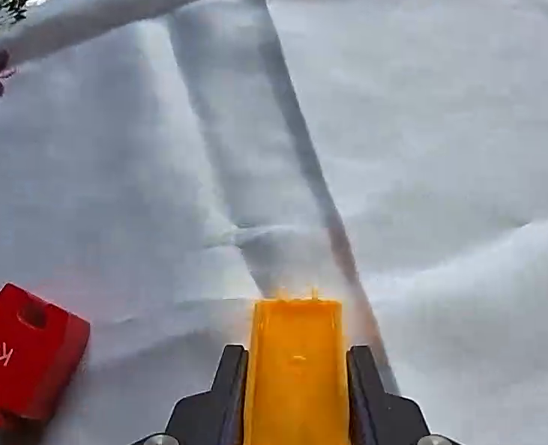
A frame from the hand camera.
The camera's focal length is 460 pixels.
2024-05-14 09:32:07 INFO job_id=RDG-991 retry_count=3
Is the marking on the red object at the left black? No, the marking on the red object is white.
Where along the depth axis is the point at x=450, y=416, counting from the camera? Roughly 11.9 cm
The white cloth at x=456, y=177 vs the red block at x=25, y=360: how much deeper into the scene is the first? Roughly 3.0 cm
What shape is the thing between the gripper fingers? Roughly rectangular
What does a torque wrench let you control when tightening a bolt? The tightening torque
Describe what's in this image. A gripper with dark fingers holds an orange-yellow rectangular object over a creased white sheet, with a red block-like object at the left edge.
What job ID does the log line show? The job ID is RDG-991.
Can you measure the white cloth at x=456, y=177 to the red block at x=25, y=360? Roughly 15.2 cm
